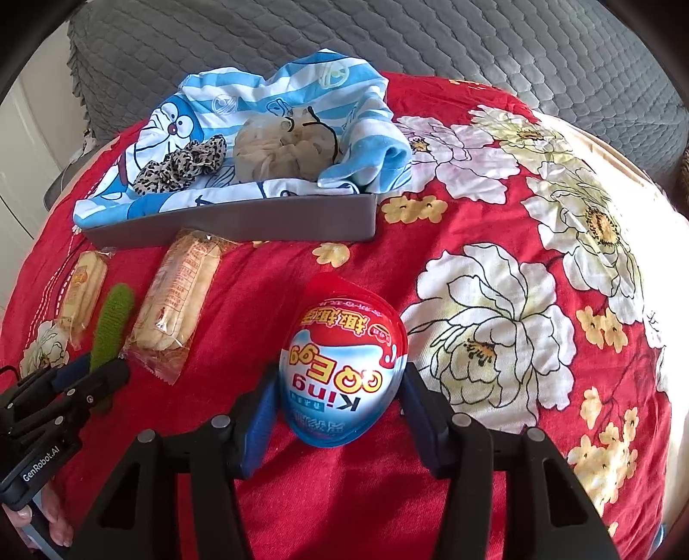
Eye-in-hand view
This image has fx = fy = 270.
**Question:** How much larger is the depth of point (440, 227) than that of point (563, 375)? Answer in centimeters.
**Answer:** 5

**Question:** How do point (291, 232) and point (302, 332) compare, which is closer to the camera?
**Answer:** point (302, 332)

**Question:** How much further from the lens than point (222, 388) is point (149, 137)? Answer in centimeters.
**Answer:** 9

**Question:** What depth does the camera see point (267, 242) at? Answer in centimeters.
**Answer:** 17

**Question:** How far apart are point (563, 375) and point (291, 232) in real space, point to point? Answer in centimeters.
**Answer:** 18

